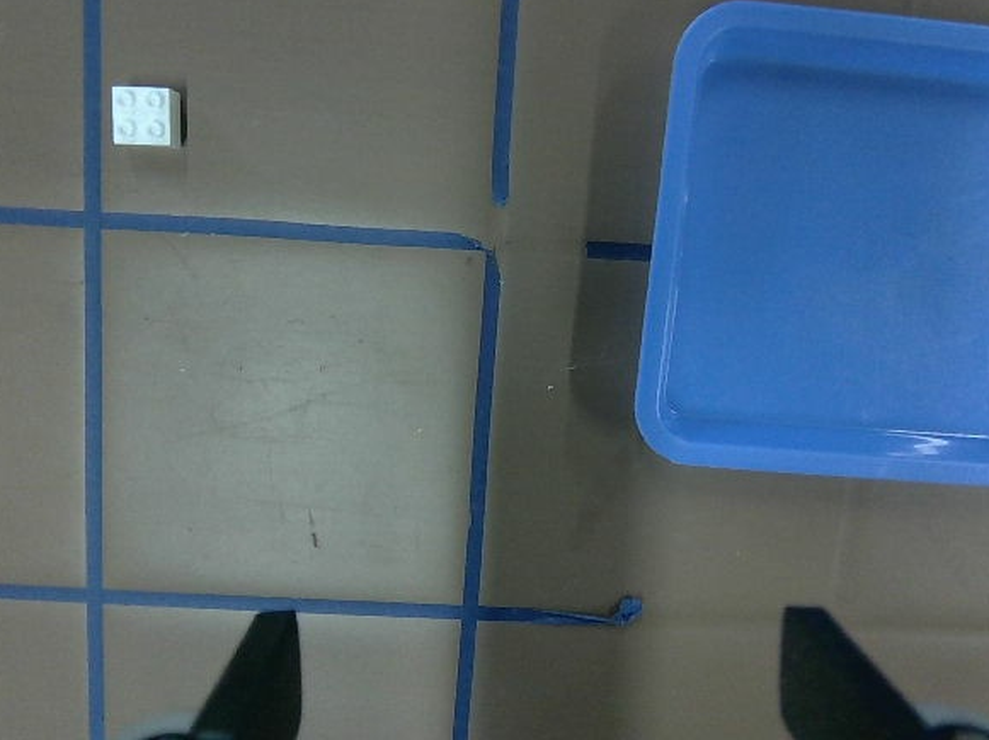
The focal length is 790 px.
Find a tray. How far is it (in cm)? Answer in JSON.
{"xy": [836, 307], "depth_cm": 48.8}
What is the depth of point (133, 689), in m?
0.519
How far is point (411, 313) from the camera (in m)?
0.488
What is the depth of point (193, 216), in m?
0.477
